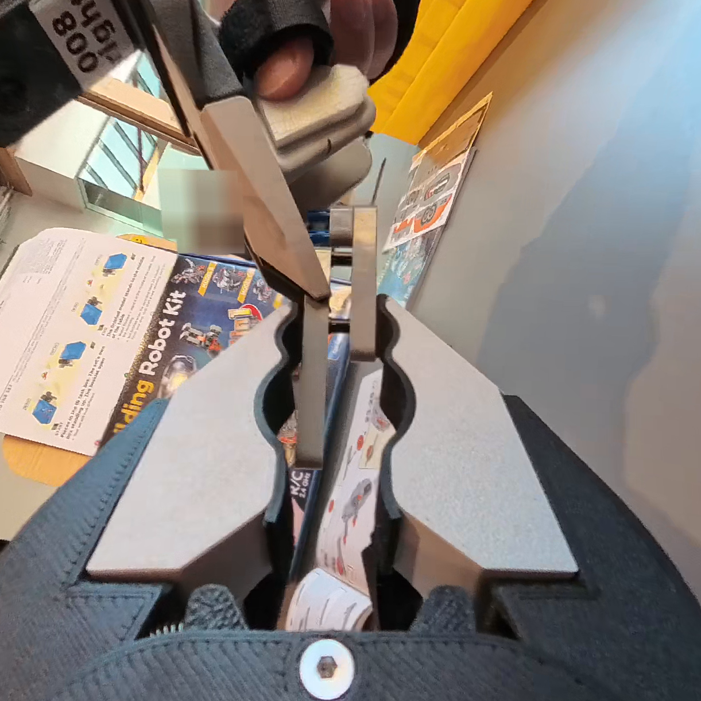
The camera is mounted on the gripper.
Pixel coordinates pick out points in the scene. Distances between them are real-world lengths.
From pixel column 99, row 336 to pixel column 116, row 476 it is 58.1 centimetres.
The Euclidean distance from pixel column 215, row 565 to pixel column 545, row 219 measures 27.8 centimetres.
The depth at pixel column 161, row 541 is 6.7 centimetres.
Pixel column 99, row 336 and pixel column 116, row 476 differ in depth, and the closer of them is pixel column 116, row 476.
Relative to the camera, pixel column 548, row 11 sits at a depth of 36.9 centimetres.
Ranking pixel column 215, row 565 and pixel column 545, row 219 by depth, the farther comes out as pixel column 545, row 219.
